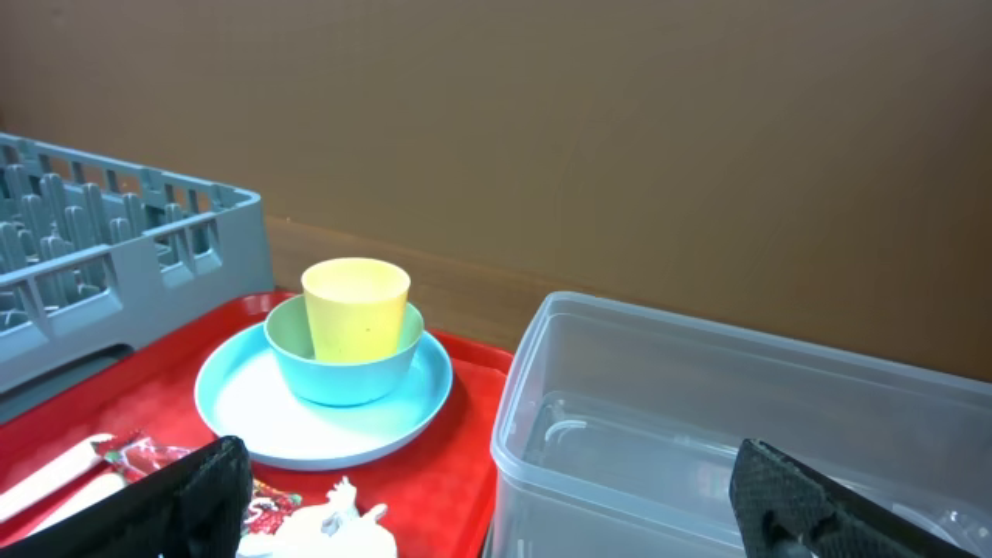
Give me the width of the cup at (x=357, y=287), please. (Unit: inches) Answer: around 2.6 in
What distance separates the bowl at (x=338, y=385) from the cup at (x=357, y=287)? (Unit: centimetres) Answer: around 7.0 cm
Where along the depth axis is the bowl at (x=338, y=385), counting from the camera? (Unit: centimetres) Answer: around 34.8 cm
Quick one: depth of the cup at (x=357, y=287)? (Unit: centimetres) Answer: around 36.6 cm
